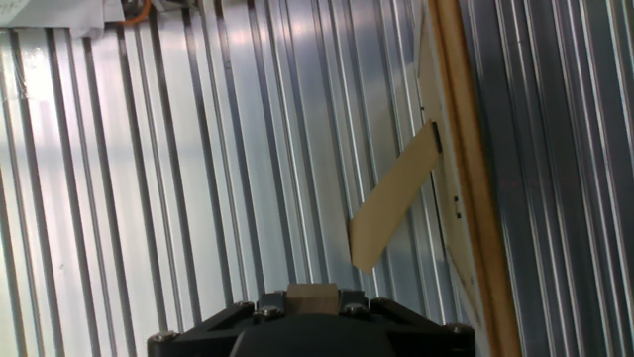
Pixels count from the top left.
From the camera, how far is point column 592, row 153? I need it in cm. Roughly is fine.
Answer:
About 60 centimetres.
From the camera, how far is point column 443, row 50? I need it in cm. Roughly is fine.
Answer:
About 25 centimetres.
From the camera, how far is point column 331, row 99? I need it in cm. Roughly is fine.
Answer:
About 57 centimetres.
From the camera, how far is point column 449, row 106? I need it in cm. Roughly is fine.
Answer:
About 24 centimetres.
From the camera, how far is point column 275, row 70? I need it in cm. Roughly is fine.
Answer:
About 56 centimetres.
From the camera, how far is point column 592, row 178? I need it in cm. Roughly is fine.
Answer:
About 60 centimetres.
